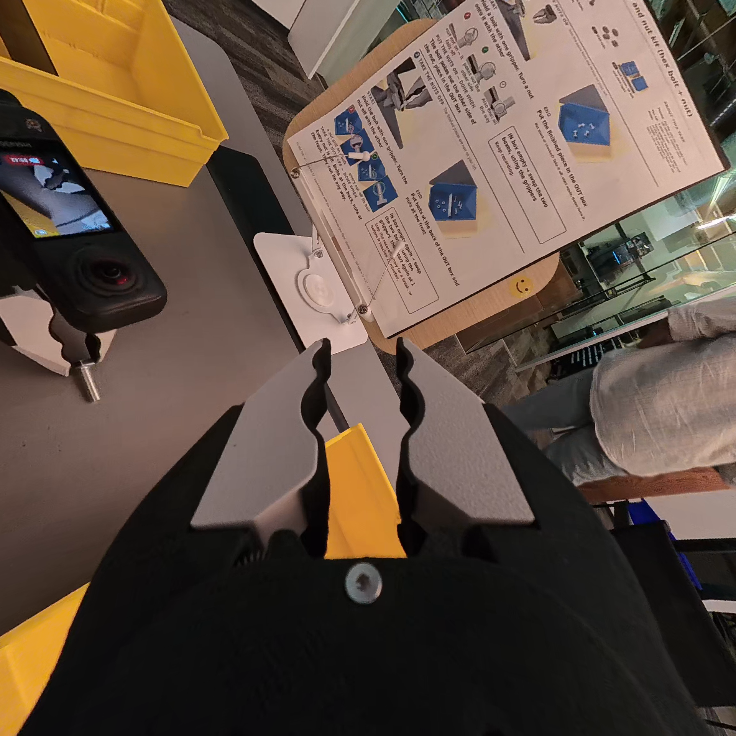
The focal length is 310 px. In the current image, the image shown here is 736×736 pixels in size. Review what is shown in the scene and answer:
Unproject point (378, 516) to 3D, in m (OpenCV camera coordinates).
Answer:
(0.012, 0.177, 0.367)

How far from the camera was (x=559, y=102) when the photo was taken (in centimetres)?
32.3

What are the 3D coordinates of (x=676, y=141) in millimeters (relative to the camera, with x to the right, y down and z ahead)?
(331, -243, 331)

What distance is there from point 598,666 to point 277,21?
4122mm

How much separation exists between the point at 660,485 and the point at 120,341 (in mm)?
3089

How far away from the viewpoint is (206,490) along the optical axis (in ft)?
0.23

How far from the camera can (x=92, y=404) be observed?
276mm

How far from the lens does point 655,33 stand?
34.2cm

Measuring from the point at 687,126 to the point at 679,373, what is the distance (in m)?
1.03

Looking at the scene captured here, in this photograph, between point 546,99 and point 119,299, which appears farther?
point 546,99

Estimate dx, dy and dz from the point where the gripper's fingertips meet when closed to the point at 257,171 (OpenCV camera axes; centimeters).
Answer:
(-19.7, -34.0, 40.4)

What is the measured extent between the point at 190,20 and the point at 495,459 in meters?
2.89

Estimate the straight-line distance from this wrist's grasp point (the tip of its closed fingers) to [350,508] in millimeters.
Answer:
301

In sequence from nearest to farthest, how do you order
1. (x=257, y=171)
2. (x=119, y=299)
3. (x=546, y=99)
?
(x=119, y=299) < (x=546, y=99) < (x=257, y=171)

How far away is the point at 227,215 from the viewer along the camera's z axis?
1.532ft

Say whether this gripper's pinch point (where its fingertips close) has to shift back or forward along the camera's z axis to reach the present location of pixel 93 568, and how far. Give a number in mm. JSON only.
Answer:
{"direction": "forward", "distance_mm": 87}

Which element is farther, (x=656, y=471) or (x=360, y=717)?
(x=656, y=471)

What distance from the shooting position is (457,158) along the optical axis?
347 millimetres

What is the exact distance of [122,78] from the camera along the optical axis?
42.3 cm

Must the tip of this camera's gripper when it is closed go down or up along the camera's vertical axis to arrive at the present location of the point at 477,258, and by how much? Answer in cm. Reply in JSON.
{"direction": "up", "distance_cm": 11.2}

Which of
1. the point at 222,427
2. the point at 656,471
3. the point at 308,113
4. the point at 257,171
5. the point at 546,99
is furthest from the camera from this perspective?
the point at 656,471

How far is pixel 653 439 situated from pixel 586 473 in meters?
0.30

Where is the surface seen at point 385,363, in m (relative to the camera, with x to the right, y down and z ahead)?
(0.106, -0.029, 1.882)

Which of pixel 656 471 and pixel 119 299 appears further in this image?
pixel 656 471

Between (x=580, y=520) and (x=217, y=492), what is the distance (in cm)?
7.7

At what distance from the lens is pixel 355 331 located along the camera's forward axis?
0.58m

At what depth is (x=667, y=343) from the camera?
1.13m
